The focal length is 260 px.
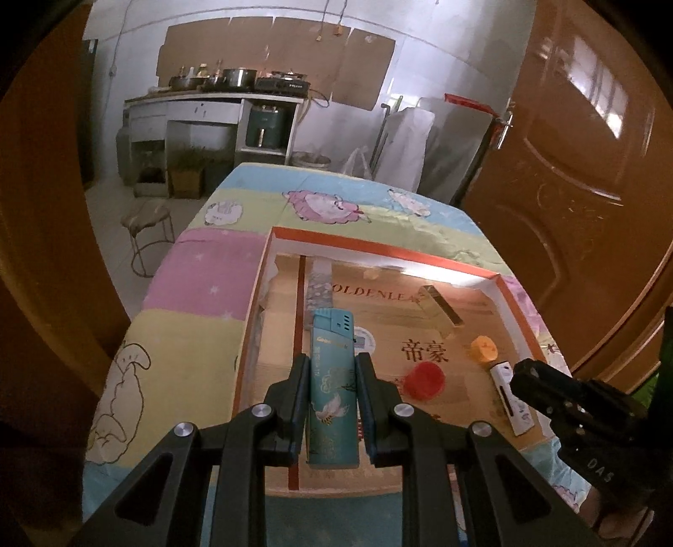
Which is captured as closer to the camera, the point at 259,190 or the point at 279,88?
the point at 259,190

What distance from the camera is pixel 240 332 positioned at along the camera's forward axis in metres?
0.190

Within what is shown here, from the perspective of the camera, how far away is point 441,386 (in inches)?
7.16

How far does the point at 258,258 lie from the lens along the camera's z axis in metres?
0.258

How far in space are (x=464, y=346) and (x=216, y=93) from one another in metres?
1.602

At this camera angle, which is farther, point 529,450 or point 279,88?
point 279,88

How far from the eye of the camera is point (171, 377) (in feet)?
0.485

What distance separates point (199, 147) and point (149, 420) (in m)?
1.952

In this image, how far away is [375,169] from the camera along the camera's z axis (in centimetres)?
151.2

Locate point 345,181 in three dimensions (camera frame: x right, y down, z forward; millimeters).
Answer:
(23, -223, 481)

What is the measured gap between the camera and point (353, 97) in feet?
4.915

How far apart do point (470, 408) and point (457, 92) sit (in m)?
2.292

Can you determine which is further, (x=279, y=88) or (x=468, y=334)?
(x=279, y=88)

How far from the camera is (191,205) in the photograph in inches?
57.00

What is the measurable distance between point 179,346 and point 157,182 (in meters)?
1.889

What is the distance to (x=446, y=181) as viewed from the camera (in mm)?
1259

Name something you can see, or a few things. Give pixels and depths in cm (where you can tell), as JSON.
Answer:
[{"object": "teal lighter", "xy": [332, 386], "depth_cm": 11.2}, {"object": "shallow cardboard tray", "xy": [378, 248], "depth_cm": 27.2}, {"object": "pastel cartoon cloth", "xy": [202, 274], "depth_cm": 22.2}, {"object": "kitchen counter", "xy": [210, 110], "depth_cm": 108.2}, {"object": "stool", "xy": [147, 227]}]

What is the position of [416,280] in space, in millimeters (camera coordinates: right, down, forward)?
(97, -15, 290)
